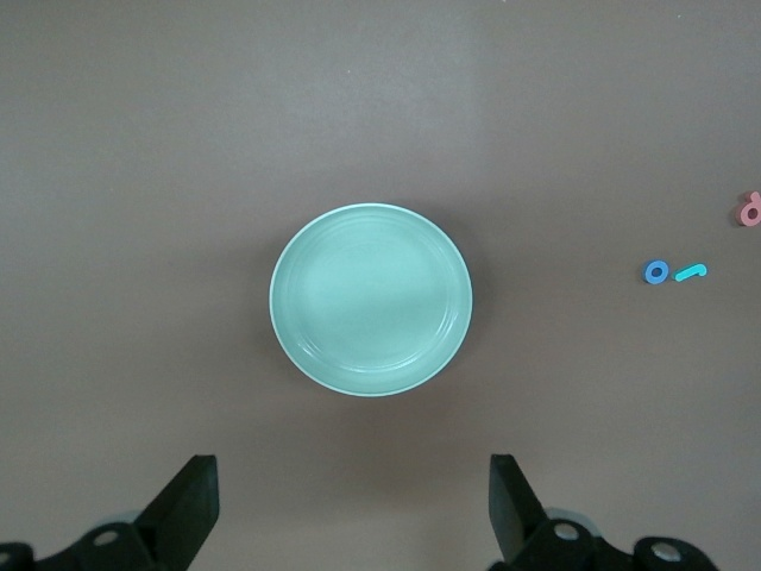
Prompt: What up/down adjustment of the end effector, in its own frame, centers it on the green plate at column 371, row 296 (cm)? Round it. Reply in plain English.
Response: It's 3 cm up.

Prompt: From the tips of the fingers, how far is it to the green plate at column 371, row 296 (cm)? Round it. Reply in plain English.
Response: That's about 31 cm.

